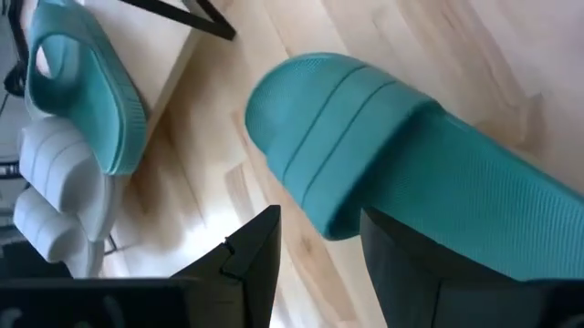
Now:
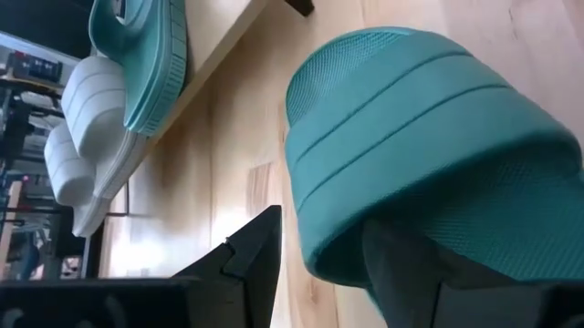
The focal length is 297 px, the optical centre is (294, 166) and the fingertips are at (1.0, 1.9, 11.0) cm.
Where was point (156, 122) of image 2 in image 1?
[134, 161]
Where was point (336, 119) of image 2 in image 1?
[300, 136]
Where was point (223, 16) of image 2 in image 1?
[162, 59]
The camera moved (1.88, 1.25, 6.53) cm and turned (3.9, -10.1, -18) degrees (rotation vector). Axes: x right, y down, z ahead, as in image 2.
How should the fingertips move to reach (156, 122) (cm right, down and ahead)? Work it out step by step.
Same point in image 1: (134, 161)
Lens distortion: small
Without the rotation = (134, 161) rotated by (-3.9, 10.1, 18) degrees = (201, 143)
Shift in x = 201 - 156 = 45 px
Pixels from centre = 201 - 294 = -93 px
Depth = (focal length * move right - pixels from centre * move ahead) / shift = (297 * 1.88 - (-93) * 6.53) / 45 = (558.36 - (-607.29)) / 45 = 1165.65 / 45 = 25.9 cm
Right of the camera = (x - centre x) * depth / focal length = (156 - 294) * 25.9 / 297 = -12.0 cm
Down from the camera = (y - centre y) * depth / focal length = (122 - 166) * 25.9 / 297 = -3.8 cm
From the fingertips = (right, down, depth) - fingertips = (-12.0, -3.8, 25.9) - (1.0, 1.9, 11.0) = (-13.0, -5.7, 14.9) cm
Would the fingertips close on that exact spot? no
